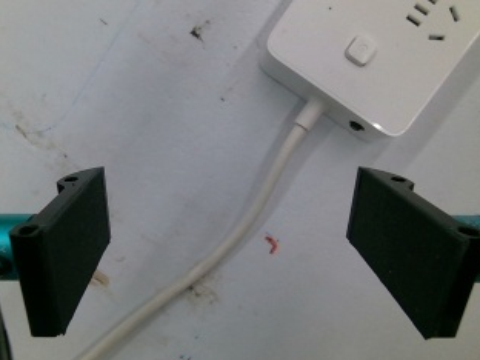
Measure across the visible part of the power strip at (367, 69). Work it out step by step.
Physical size ≈ 12.5 cm
Edge pixels: (263, 69), (479, 69)
Size in the image = 479 - 263 = 216 px
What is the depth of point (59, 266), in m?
0.076
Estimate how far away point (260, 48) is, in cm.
19.9
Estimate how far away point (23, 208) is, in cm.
21.4
